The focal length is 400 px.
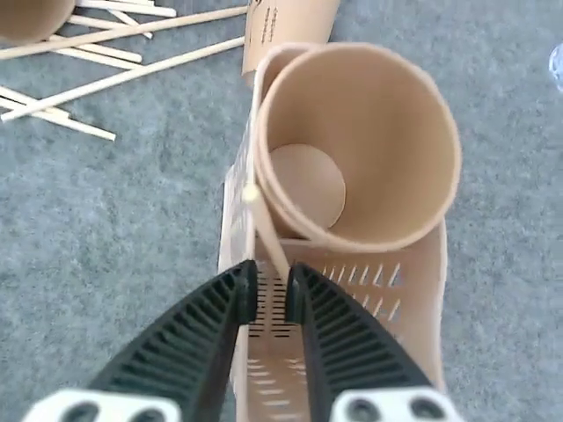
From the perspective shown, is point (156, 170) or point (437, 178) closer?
point (437, 178)

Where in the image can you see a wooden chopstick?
(264, 234)

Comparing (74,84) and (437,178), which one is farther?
(74,84)

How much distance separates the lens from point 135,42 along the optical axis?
11.56 inches

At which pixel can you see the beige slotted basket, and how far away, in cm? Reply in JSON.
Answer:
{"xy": [413, 281], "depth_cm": 16.9}

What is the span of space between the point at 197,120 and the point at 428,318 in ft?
0.706

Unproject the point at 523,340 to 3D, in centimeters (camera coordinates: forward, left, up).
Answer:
(33.1, -19.4, -10.8)

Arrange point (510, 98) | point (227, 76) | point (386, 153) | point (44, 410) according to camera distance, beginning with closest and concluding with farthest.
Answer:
point (44, 410), point (386, 153), point (227, 76), point (510, 98)

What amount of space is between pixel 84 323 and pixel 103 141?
0.403 ft

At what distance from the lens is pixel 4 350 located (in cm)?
24.5

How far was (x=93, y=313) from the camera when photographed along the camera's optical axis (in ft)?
0.851

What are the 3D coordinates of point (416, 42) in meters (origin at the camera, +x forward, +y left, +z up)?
(0.355, -0.112, 0.150)

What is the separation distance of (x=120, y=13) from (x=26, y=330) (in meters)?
0.227

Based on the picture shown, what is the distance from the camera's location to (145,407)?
0.232ft

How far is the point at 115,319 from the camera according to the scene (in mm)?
261

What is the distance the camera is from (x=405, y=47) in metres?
0.351

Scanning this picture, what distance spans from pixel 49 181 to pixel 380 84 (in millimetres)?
225

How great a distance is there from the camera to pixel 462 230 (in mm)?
334

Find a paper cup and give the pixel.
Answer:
(352, 149)

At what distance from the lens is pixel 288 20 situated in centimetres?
26.2
